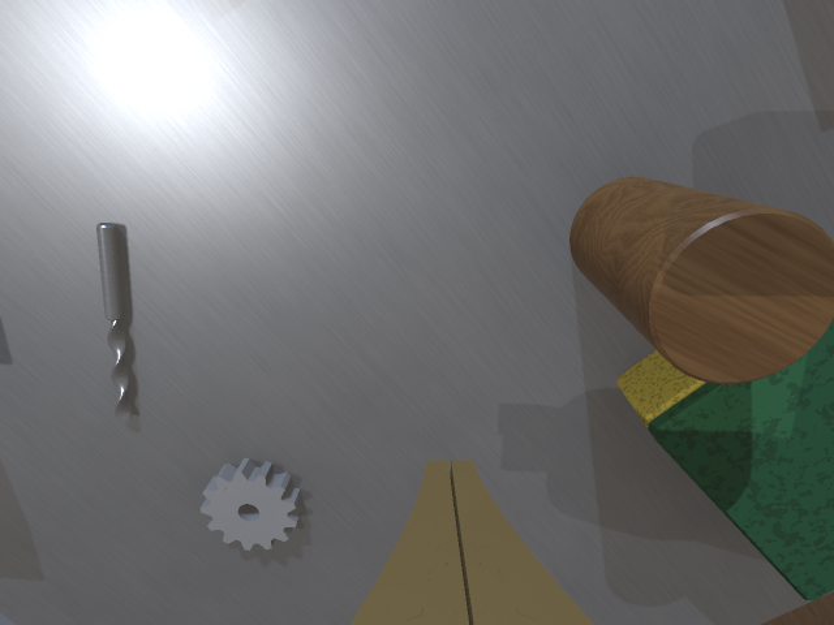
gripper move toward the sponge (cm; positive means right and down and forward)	[+8.8, -0.5, +0.3]
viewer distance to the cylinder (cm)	9.5
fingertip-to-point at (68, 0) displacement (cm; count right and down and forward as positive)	[-10.8, -12.7, +5.0]
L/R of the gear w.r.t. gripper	left
